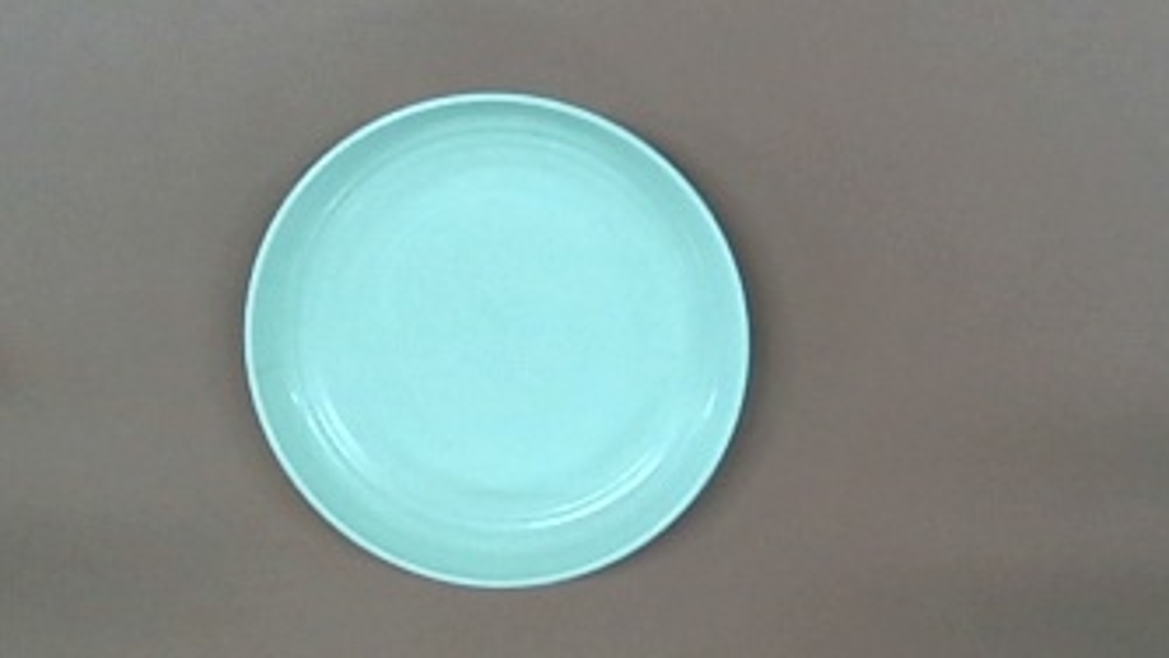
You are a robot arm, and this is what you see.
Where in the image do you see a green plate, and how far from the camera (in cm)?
(498, 344), 55.3 centimeters
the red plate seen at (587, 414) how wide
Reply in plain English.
I can't find the red plate in this picture.
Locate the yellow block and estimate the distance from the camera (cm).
The camera can't see the yellow block from here.
